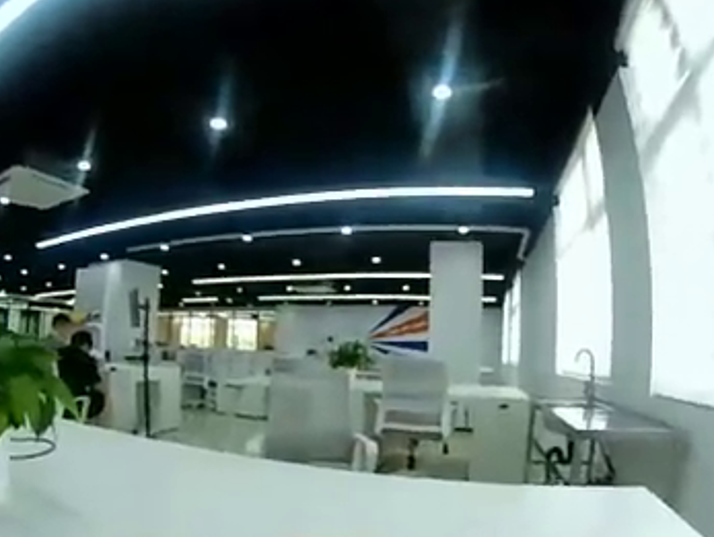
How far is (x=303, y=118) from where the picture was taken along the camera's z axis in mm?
3461

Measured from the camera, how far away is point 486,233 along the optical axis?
5.079 m

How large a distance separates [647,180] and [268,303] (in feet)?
13.545

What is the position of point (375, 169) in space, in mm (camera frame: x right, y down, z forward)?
(184, -985, 4251)

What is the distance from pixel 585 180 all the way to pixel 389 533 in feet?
10.919

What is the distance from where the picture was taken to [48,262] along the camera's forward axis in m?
5.219

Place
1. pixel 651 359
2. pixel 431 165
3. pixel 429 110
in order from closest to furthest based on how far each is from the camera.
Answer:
1. pixel 651 359
2. pixel 429 110
3. pixel 431 165

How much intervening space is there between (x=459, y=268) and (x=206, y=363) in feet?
10.011

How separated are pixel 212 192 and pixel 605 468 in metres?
4.371

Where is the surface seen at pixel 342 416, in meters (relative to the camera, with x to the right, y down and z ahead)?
(-0.082, 0.863, 2.443)

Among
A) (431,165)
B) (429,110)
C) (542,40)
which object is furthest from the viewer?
(431,165)

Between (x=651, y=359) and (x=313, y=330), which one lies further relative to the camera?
(x=313, y=330)

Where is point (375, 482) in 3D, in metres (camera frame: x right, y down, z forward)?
(0.041, 0.434, 0.813)

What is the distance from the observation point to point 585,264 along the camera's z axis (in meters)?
3.064

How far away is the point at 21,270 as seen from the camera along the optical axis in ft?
16.995

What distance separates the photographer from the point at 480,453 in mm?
2681

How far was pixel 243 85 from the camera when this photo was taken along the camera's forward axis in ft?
9.905

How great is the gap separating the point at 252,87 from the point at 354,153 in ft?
4.028

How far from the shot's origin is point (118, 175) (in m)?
4.013

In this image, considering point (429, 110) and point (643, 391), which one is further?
point (429, 110)

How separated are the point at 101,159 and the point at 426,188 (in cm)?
323.8

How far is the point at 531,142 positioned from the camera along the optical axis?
3.568m

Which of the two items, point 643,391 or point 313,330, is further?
point 313,330
